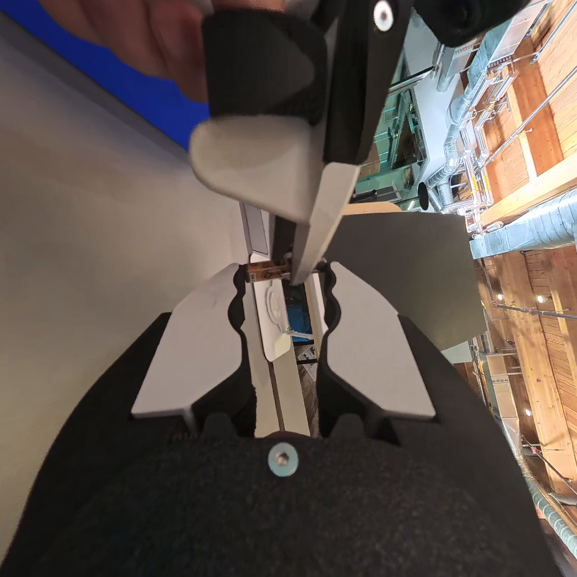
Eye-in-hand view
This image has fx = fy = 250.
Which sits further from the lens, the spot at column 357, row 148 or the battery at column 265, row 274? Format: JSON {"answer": "battery at column 265, row 274"}
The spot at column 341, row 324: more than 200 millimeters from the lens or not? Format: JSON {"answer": false}
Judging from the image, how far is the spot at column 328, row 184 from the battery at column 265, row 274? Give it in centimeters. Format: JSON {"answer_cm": 5.7}
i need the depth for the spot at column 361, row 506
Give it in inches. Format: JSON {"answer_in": 1.7}
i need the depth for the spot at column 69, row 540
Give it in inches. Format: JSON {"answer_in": 1.6}
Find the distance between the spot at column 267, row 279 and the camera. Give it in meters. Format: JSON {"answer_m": 0.132}
